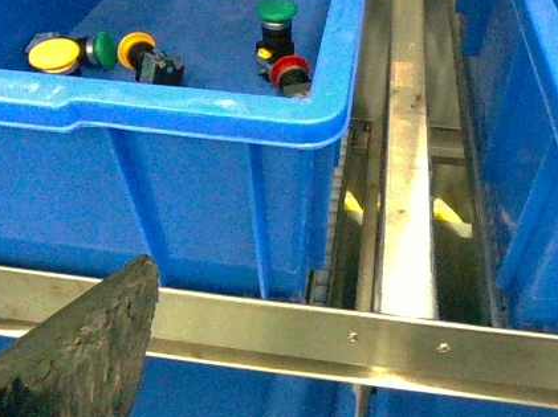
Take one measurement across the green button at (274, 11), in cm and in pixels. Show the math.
Physical size ≈ 4.0 cm
Edge pixels: (257, 11), (297, 11)
Size in pixels = 297 − 257 = 40 px
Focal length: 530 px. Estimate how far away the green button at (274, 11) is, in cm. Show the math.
Distance from the camera = focal length × physical size ÷ size in pixels = 530 × 4.0 ÷ 40 = 53.0 cm
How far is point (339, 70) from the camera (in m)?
0.257
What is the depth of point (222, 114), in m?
0.226
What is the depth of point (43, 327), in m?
0.077
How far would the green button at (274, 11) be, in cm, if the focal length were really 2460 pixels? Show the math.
Distance from the camera = focal length × physical size ÷ size in pixels = 2460 × 4.0 ÷ 40 = 246.0 cm
